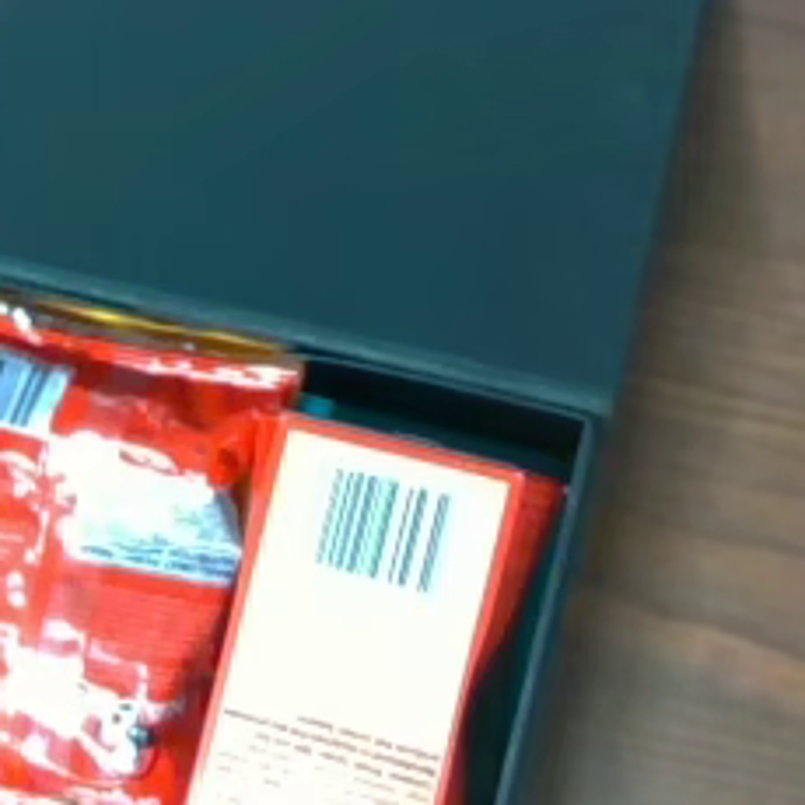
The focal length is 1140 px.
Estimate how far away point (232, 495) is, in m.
0.295
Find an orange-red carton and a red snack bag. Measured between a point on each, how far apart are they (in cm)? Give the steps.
Orange-red carton: at (348, 722), depth ≈ 25.5 cm
Red snack bag: at (68, 600), depth ≈ 30.1 cm
Offset across the image ≈ 7.8 cm
Depth offset = 30.1 − 25.5 = 4.6 cm
Total distance = √(offset across the image² + depth offset²) = √(7.8² + 4.6²) = 9.1 cm
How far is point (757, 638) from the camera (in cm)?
32.8
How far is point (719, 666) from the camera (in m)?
0.330
